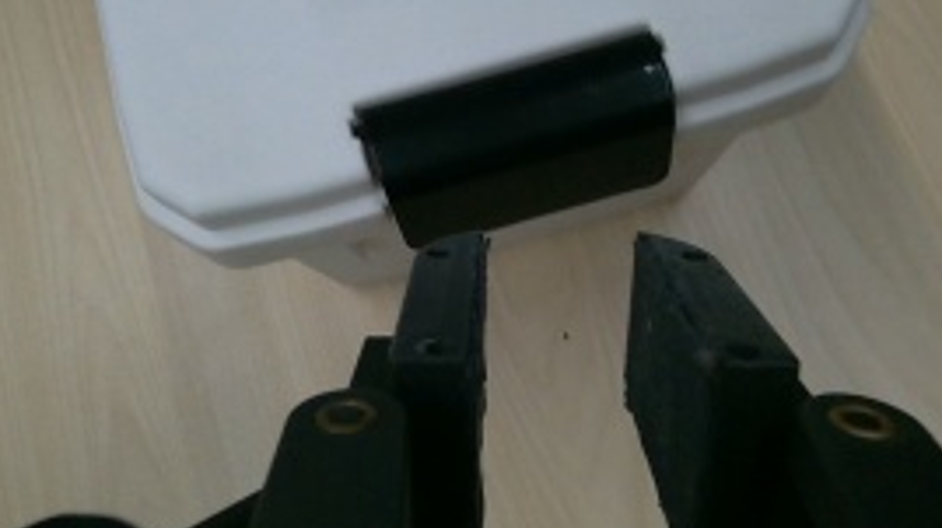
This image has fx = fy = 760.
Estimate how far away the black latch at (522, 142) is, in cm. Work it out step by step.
Actual span ≈ 6.7 cm
Endpoints: (380, 181), (673, 101)
Apparent span = √((673 − 380)² + (181 − 101)²) = 304 px
Distance from the camera = focal length × actual span ÷ apparent span = 760 × 6.7 ÷ 304 = 16.8 cm
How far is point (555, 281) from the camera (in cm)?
30.7
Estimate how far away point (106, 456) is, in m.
0.299
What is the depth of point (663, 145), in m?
0.174
